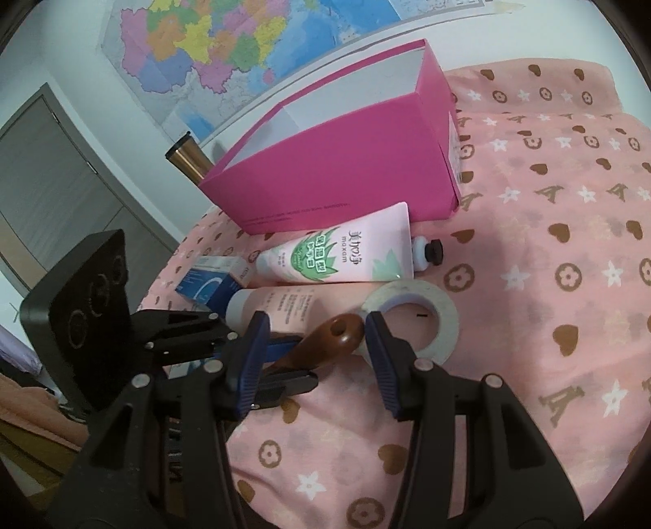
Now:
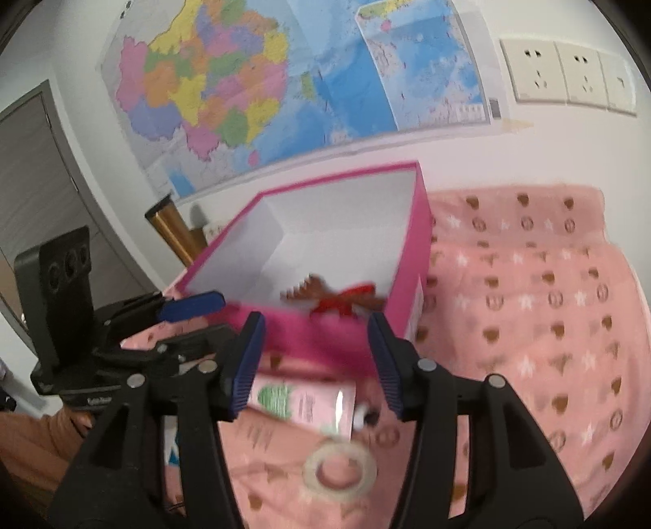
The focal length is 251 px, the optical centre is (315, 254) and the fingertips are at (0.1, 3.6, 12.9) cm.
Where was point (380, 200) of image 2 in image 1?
[397, 82]
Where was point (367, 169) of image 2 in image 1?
[378, 55]
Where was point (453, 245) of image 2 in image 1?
[479, 113]
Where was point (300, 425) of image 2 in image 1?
[345, 278]
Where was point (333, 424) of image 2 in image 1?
[388, 264]
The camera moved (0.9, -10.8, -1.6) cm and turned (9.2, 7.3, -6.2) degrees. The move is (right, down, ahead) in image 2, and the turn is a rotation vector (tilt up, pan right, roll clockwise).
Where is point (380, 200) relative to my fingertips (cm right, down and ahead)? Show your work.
Match in image 1: (397, 82)
Lens distortion: too large to triangulate
Depth by eye ≈ 35.3 cm
Right of the camera ≈ 9.5 cm
Down from the camera ≈ -8.0 cm
Offset = (right, down, depth) - fingertips = (9.5, -8.0, 35.3) - (0.1, 3.6, 12.9) = (9.4, -11.6, 22.4) cm
Between the fingers? no
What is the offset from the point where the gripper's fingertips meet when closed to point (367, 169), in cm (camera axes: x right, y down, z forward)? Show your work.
Match in image 1: (378, 55)
Lens distortion: too large to triangulate
Depth by eye ≈ 32.8 cm
Right of the camera ≈ 7.2 cm
Down from the camera ≈ -11.8 cm
Offset = (right, down, depth) - fingertips = (7.2, -11.8, 32.8) - (0.1, 3.6, 12.9) = (7.1, -15.4, 19.9) cm
Between the fingers? no
